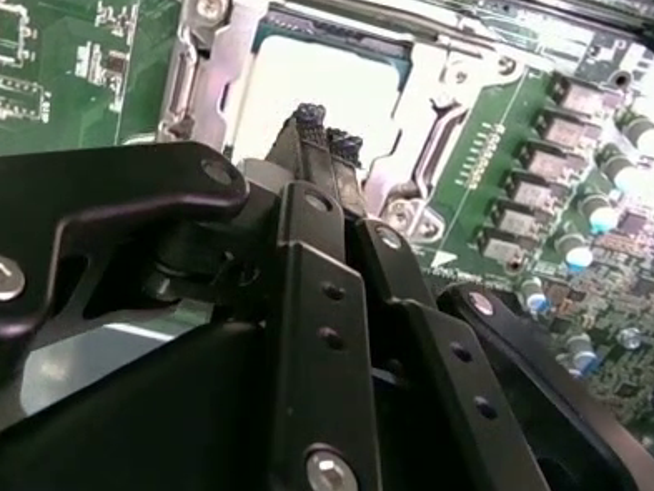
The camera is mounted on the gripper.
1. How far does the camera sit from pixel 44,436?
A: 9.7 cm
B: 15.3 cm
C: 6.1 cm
C
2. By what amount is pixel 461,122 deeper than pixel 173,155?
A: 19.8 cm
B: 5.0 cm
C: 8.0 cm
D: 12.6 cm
C
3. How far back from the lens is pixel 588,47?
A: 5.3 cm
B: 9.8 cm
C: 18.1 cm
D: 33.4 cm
C
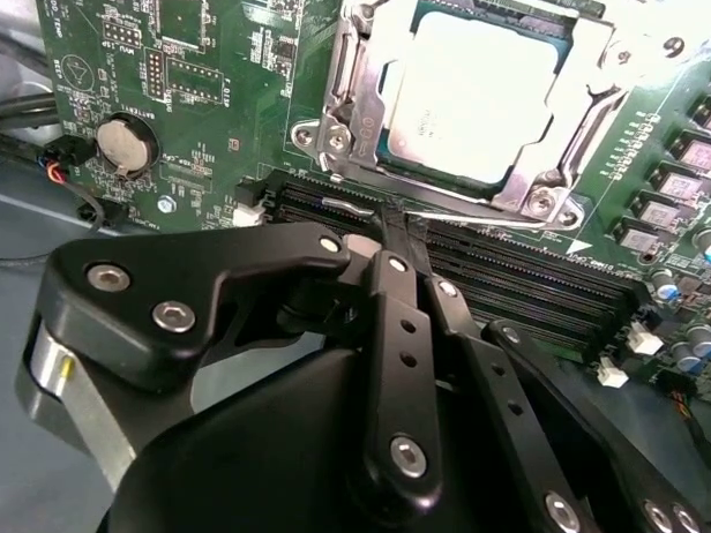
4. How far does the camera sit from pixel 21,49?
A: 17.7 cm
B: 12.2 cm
A
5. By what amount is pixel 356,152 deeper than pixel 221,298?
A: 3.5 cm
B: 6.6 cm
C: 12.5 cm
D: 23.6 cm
B
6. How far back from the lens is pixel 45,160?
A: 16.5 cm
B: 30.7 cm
A
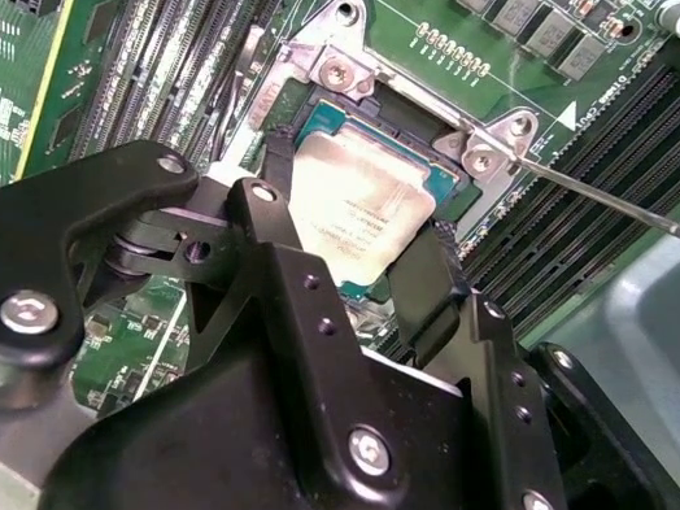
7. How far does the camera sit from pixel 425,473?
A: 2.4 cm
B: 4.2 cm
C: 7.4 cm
C
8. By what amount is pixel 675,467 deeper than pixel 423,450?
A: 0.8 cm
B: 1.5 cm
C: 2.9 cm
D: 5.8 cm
D
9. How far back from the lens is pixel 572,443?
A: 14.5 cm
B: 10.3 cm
B
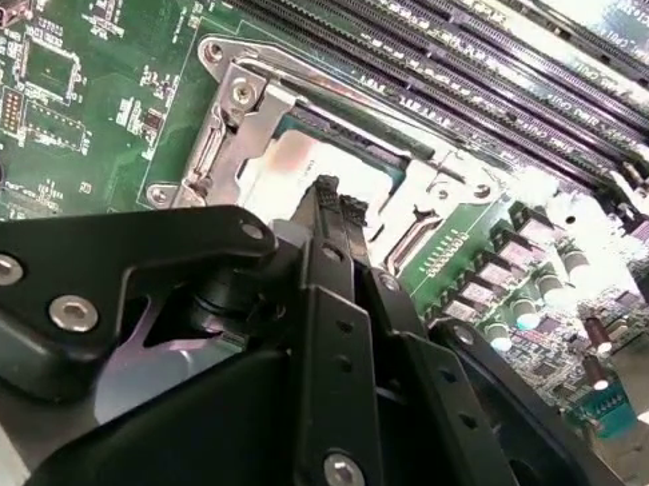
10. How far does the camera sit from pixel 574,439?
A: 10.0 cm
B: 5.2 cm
A
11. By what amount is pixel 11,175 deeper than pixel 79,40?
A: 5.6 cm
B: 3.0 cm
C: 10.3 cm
B
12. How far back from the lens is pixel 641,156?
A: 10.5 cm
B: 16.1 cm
B
